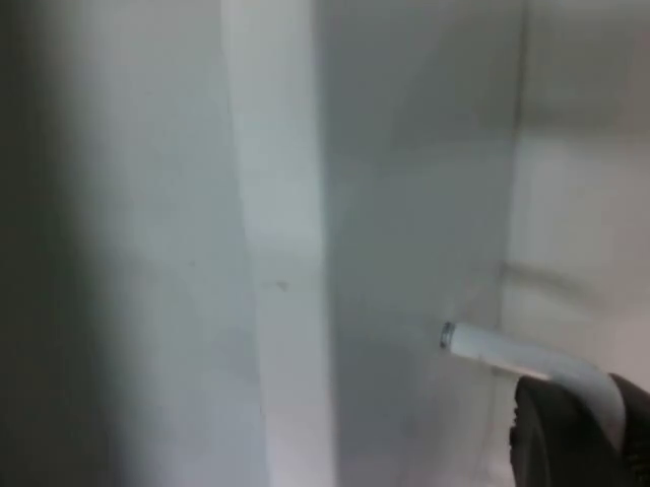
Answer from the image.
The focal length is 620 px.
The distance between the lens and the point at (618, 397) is 107 mm.
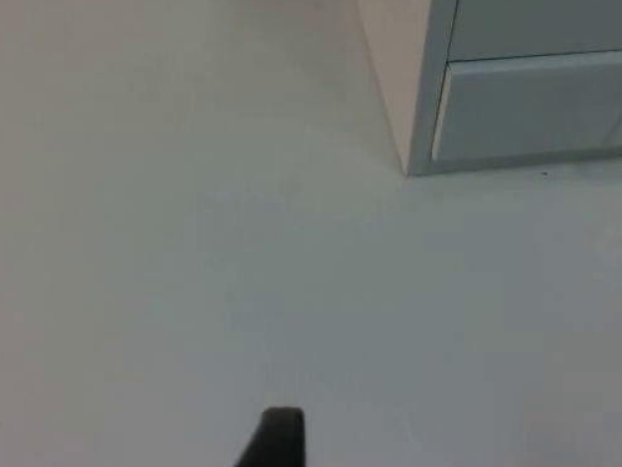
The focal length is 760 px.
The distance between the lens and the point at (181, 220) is 520 mm.
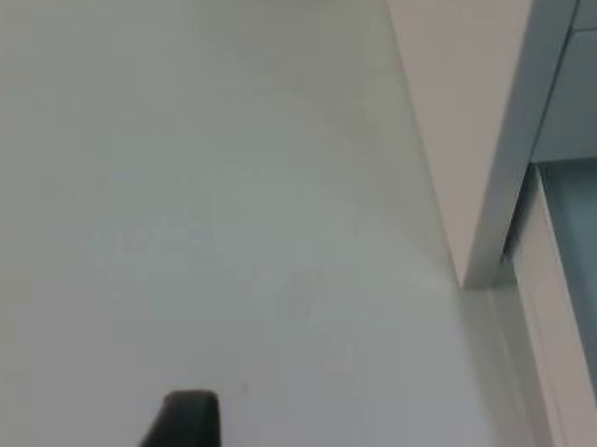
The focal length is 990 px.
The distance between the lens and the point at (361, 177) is 538 mm.
